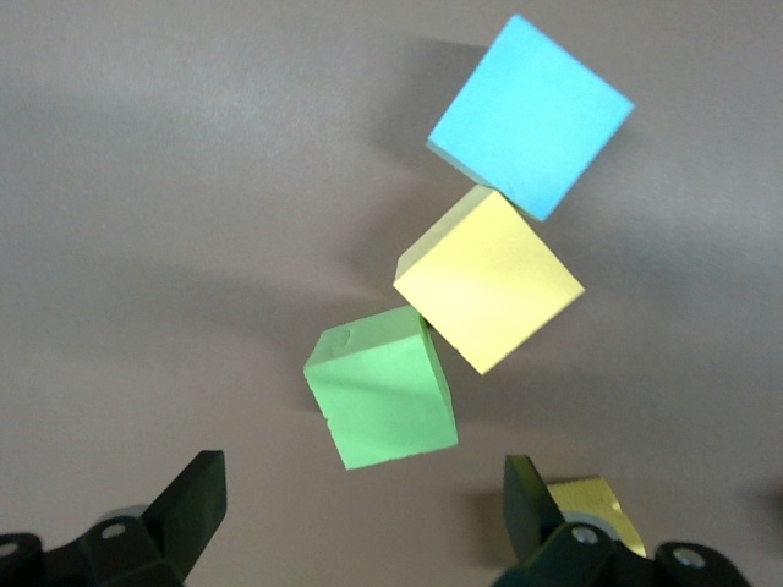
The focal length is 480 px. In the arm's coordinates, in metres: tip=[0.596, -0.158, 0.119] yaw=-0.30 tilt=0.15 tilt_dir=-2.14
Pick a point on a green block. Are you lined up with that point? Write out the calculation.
Green block: at (381, 387)
Where the gripper would land: (379, 396)
Offset right in the image ≈ 0.000 m
Offset up in the image ≈ 0.005 m
Image right, in the arm's axes = (cos(yaw), sin(yaw)) = (cos(-0.30), sin(-0.30)) = (0.955, -0.296)
Image up, in the arm's axes = (-sin(yaw), cos(yaw)) = (0.296, 0.955)
Move = offset right × image right + offset up × image up = 0.000 × (0.955, -0.296) + 0.005 × (0.296, 0.955) = (0.001, 0.005) m
New position = tip + move = (0.596, -0.158) + (0.001, 0.005) = (0.597, -0.153) m
Distance to move = √(0.001² + 0.005²) = 0.005 m
Lined up (within 0.02 m)? 0.005 < 0.02, so yes
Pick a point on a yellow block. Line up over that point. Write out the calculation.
Yellow block: at (489, 278)
Where the gripper would land: (379, 396)
Offset right in the image ≈ 0.050 m
Offset up in the image ≈ 0.058 m
Image right, in the arm's axes = (cos(yaw), sin(yaw)) = (cos(-0.30), sin(-0.30)) = (0.955, -0.296)
Image up, in the arm's axes = (-sin(yaw), cos(yaw)) = (0.296, 0.955)
Move = offset right × image right + offset up × image up = 0.050 × (0.955, -0.296) + 0.058 × (0.296, 0.955) = (0.065, 0.041) m
New position = tip + move = (0.596, -0.158) + (0.065, 0.041) = (0.661, -0.117) m
Distance to move = √(0.065² + 0.041²) = 0.077 m
Lined up already (within 0.02 m)? 0.077 ≥ 0.02, so no
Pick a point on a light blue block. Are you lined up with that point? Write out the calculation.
Light blue block: at (531, 113)
Where the gripper would land: (379, 396)
Offset right in the image ≈ 0.066 m
Offset up in the image ≈ 0.126 m
Image right, in the arm's axes = (cos(yaw), sin(yaw)) = (cos(-0.30), sin(-0.30)) = (0.955, -0.296)
Image up, in the arm's axes = (-sin(yaw), cos(yaw)) = (0.296, 0.955)
Move = offset right × image right + offset up × image up = 0.066 × (0.955, -0.296) + 0.126 × (0.296, 0.955) = (0.100, 0.101) m
New position = tip + move = (0.596, -0.158) + (0.100, 0.101) = (0.696, -0.057) m
Distance to move = √(0.100² + 0.101²) = 0.142 m
Lined up (within 0.02 m)? 0.142 ≥ 0.02, so no
